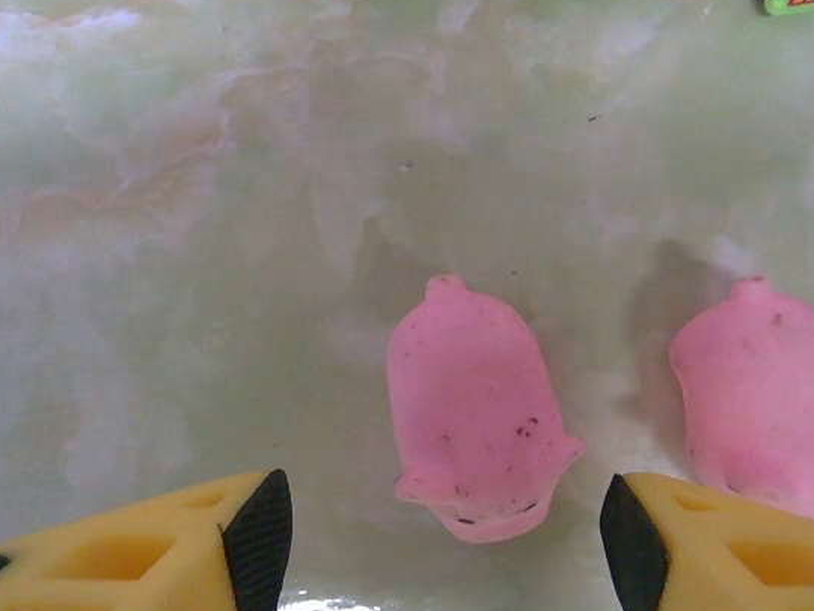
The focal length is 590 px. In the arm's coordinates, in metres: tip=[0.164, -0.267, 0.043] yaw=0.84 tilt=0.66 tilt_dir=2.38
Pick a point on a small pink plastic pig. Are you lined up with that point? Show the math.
Small pink plastic pig: pixel (487, 450)
Where the gripper would land, going straight down: (448, 461)
Error right in the picture ≈ 0.006 m
Error up in the picture ≈ 0.002 m
Picture right, in the arm's axes = (cos(yaw), sin(yaw)) = (cos(0.84), sin(0.84)) = (0.667, 0.745)
Picture up, in the arm's axes = (-sin(yaw), cos(yaw)) = (-0.745, 0.667)
Move = error right * picture right + error up * picture up = 0.006 * (0.667, 0.745) + 0.002 * (-0.745, 0.667) = (0.003, 0.006) m
Goal = tip + move = (0.164, -0.267) + (0.003, 0.006) = (0.167, -0.261) m
Length of the move = sqrt(0.003^2 + 0.006^2) = 0.007 m
Lined up (within 0.02 m)? 0.007 < 0.02, so yes
